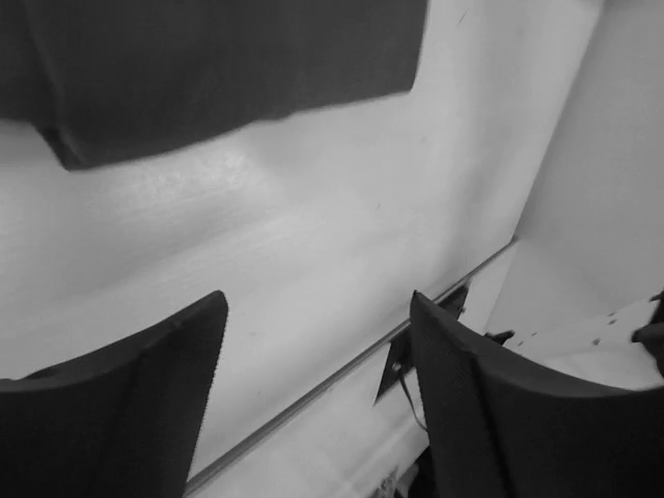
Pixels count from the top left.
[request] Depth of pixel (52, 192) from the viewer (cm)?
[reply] 16.7
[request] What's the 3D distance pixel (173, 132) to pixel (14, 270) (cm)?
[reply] 8.9
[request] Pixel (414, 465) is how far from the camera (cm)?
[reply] 100.3
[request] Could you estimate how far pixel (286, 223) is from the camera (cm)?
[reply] 27.9
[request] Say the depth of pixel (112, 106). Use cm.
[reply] 15.2
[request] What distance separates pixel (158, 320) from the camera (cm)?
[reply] 23.7
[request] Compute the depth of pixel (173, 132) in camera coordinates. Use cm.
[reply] 17.4
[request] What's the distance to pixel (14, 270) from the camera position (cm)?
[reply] 17.0
